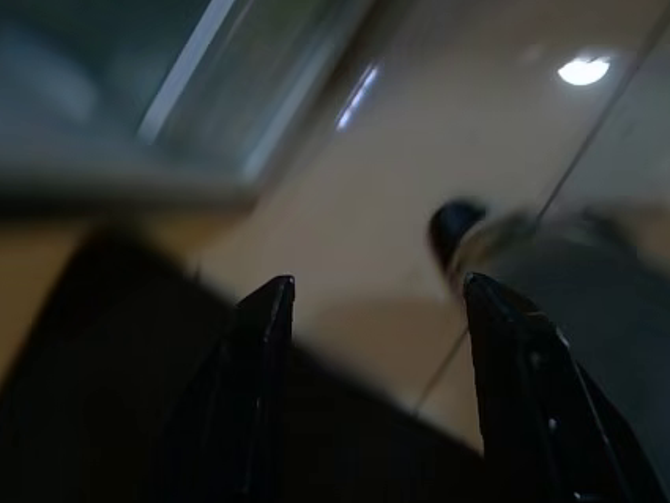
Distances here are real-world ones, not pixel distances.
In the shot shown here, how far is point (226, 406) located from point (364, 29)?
2.027ft

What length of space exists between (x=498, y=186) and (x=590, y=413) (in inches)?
23.51

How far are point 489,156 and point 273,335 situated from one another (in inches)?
23.38

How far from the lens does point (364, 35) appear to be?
2.134ft

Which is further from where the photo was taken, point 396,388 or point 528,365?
point 396,388

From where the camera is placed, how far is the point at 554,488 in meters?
0.075

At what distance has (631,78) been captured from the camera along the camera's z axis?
626 mm

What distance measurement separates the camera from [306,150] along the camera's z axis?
68.1cm

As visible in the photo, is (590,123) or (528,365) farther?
(590,123)

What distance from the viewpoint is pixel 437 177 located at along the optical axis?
67.2 cm

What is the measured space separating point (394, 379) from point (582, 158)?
0.987 feet

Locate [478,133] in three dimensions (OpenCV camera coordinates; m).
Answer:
(0.146, -0.120, 0.655)

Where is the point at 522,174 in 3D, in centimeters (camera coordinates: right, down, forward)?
(19.0, -7.8, 65.2)

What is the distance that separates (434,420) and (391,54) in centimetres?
38.2

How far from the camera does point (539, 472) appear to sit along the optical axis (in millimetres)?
80

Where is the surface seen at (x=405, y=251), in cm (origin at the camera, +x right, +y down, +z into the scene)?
(7.7, 0.0, 70.3)

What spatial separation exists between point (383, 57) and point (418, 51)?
0.116ft

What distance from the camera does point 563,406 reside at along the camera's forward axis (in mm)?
83

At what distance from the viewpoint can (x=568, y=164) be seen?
0.645m

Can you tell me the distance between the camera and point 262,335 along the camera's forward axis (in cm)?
9.5

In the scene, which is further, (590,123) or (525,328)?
(590,123)
